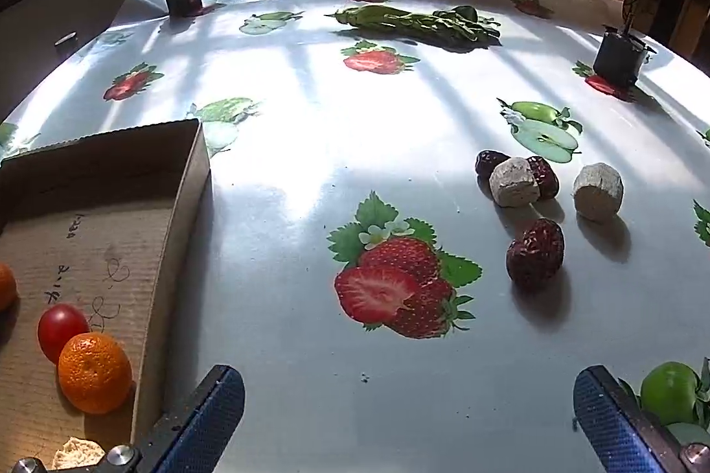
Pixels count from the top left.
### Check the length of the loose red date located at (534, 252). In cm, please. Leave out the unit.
3.7

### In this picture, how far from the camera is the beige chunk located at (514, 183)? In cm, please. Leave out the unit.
22.1

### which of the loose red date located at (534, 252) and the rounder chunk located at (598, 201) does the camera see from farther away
rounder chunk

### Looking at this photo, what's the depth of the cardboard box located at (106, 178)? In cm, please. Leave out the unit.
21.9

